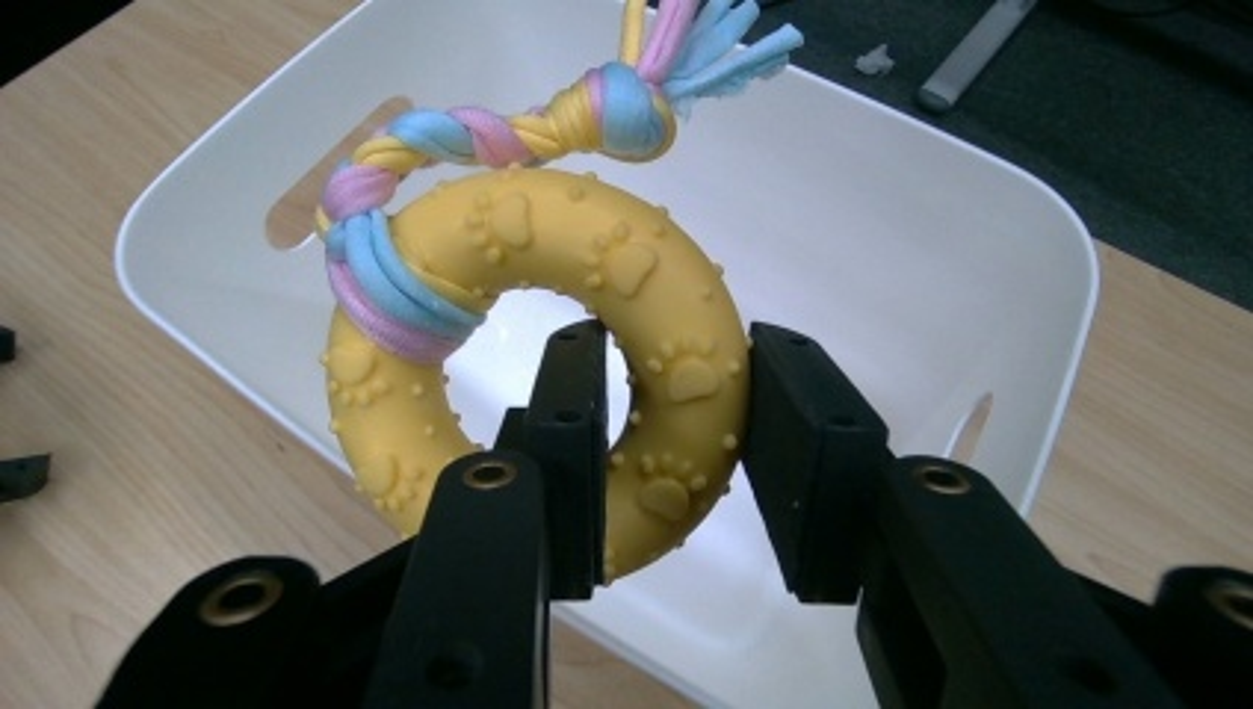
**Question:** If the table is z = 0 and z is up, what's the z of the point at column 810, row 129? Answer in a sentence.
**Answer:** It's 12.7 cm up.

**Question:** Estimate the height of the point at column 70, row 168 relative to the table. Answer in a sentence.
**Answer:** Its height is 0.0 cm.

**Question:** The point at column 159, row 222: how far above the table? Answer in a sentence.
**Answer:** It's 14.2 cm up.

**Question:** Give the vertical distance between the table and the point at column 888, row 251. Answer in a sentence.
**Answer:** Its height is 9.2 cm.

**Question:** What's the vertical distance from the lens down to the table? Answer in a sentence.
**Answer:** The camera is at 30.3 cm.

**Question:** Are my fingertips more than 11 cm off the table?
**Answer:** Yes.

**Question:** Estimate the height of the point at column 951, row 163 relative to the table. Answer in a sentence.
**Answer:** Its height is 14.0 cm.

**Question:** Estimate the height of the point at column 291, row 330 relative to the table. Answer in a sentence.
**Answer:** It's 6.9 cm up.

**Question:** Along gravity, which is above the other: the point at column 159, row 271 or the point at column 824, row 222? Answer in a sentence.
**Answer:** It's the point at column 159, row 271.

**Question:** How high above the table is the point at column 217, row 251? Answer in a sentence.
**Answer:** It's 11.7 cm up.

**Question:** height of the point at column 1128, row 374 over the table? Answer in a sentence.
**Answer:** It's 0.0 cm up.

